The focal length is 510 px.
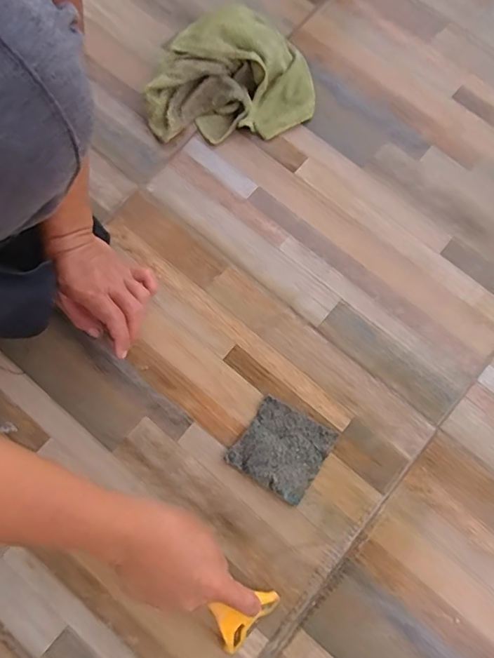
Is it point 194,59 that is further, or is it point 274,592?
point 194,59

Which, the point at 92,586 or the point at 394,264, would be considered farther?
the point at 394,264

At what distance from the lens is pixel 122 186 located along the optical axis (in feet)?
1.832

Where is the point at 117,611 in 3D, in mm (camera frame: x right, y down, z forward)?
(-116, 254, 462)

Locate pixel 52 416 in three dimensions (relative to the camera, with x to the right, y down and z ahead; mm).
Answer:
(-190, 86, 503)

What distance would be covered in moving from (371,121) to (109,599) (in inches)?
22.21

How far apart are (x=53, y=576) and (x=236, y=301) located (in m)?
0.309

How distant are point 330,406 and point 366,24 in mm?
463

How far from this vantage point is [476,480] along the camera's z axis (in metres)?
0.494

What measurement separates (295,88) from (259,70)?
4.5cm

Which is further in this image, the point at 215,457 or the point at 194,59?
the point at 194,59

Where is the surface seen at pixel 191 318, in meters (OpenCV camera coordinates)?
(-0.057, -0.011, 0.529)

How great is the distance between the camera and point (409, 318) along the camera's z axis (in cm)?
52.9

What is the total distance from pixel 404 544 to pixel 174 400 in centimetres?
25.6

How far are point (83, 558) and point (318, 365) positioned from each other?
0.286 meters

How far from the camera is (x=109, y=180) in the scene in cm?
55.3

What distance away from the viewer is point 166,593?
38.7 centimetres

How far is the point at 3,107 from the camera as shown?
0.215 m

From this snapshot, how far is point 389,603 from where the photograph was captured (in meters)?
0.468

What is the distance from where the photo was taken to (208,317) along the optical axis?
0.528 meters

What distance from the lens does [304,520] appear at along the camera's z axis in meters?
0.484
